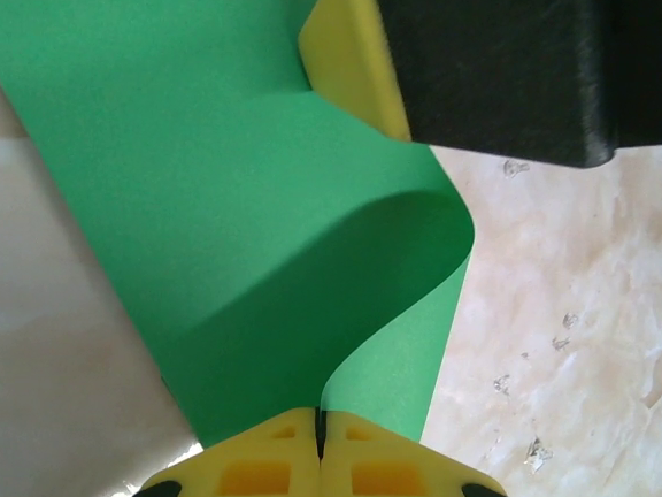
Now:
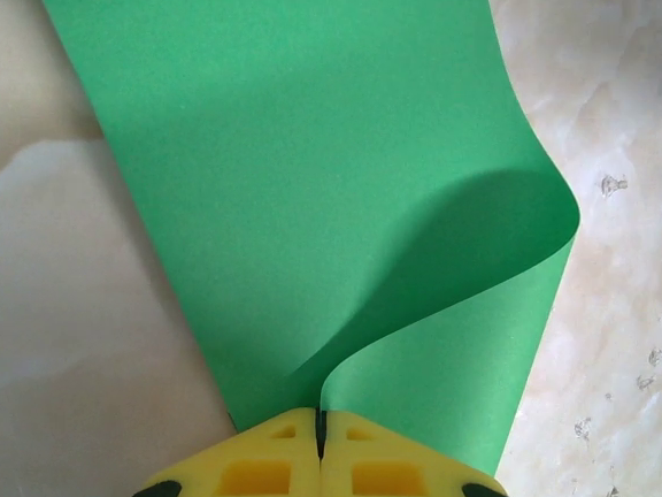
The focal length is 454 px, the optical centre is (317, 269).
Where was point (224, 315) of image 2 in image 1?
[155, 281]
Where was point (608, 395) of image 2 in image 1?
[525, 354]
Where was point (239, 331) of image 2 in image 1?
[169, 294]
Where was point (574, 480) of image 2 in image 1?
[496, 431]
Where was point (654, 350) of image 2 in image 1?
[568, 314]
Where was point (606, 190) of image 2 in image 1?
[508, 172]
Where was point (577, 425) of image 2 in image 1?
[496, 381]
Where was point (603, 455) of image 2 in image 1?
[524, 408]
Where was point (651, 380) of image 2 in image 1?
[566, 341]
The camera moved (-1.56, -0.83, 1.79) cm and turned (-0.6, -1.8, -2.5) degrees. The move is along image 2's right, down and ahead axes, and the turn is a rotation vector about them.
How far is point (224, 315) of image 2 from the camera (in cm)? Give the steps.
In image 1: (155, 281)
Lens distortion: small
Without the rotation = (155, 281) rotated by (0.6, 1.8, 2.5) degrees = (171, 269)
Shift in x = 171 - 224 = -53 px
Pixels from centre = 171 - 317 = -146 px
Depth = (focal length * move right - pixels from centre * move ahead) / shift = (454 * (-1.56) - (-146) * 1.79) / (-53) = (-708.24 - (-261.34)) / (-53) = -446.9 / (-53) = 8.4 cm
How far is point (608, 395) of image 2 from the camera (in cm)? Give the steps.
In image 1: (525, 354)
Lens distortion: small
Without the rotation = (525, 354) rotated by (0.6, 1.8, 2.5) degrees = (538, 360)
Shift in x = 538 - 608 = -70 px
Pixels from centre = 538 - 317 = 221 px
Depth = (focal length * move right - pixels from centre * move ahead) / shift = (454 * (-1.56) - 221 * 1.79) / (-70) = (-708.24 - 395.59) / (-70) = -1103.83 / (-70) = 15.8 cm
